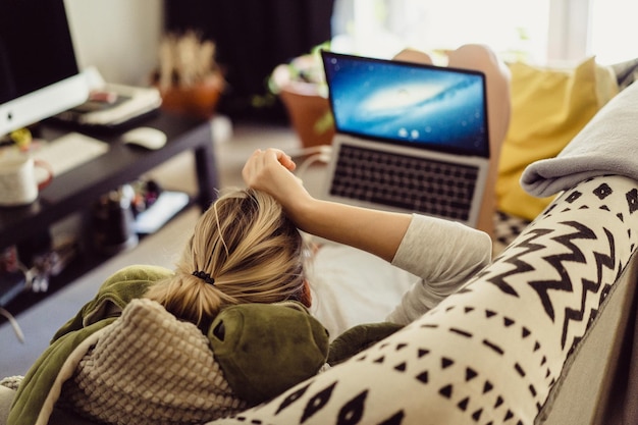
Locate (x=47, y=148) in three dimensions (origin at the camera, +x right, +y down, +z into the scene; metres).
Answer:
(-0.79, -0.19, 2.11)

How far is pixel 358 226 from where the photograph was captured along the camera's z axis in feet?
3.54

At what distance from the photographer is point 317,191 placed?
106 inches

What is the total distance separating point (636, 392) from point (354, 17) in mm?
2270

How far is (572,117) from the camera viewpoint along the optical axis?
5.41 feet

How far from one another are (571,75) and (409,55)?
41 centimetres

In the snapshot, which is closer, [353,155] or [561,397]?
[561,397]

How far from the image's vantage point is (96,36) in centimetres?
303

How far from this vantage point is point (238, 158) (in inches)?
124

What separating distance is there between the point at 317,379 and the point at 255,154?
496 millimetres

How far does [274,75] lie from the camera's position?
2.83 meters

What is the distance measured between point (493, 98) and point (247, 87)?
6.65 feet

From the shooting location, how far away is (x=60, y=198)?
187 centimetres

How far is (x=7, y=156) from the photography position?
202 centimetres

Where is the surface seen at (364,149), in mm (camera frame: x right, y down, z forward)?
(107, -149, 1709)

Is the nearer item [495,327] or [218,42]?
[495,327]

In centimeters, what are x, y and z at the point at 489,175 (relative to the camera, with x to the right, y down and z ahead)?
(37, -8, 157)

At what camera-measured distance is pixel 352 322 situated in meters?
1.39

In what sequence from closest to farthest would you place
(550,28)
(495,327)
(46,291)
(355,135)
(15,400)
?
(495,327) → (15,400) → (355,135) → (46,291) → (550,28)

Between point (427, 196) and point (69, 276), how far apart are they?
1.10 metres

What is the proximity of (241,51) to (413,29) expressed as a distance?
79 cm

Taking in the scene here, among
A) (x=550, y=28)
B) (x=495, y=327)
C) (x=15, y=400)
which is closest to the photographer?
(x=495, y=327)

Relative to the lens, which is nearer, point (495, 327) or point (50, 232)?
point (495, 327)
